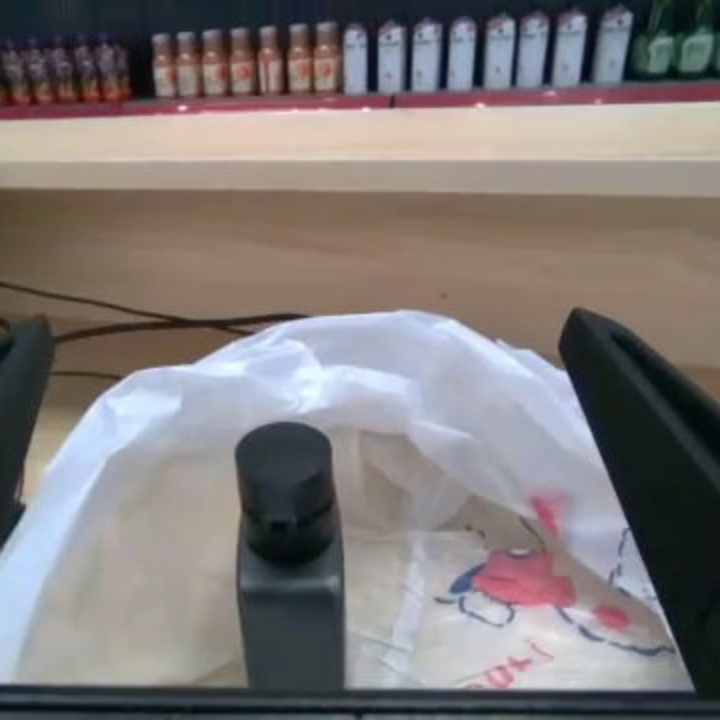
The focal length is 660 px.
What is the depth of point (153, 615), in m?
0.291
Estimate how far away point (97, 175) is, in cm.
41.8
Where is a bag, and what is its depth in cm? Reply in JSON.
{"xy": [503, 599], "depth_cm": 32.3}
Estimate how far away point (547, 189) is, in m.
0.346
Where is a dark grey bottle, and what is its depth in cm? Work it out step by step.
Position in the image: (291, 527)
Endpoints: (239, 558), (341, 555)
Apparent span = √((341 - 239)² + (558 - 555)²) = 102 px
Physical span ≈ 3.4 cm
Distance from the camera = focal length × physical span / apparent span = 660 × 3.4 / 102 = 22.0 cm
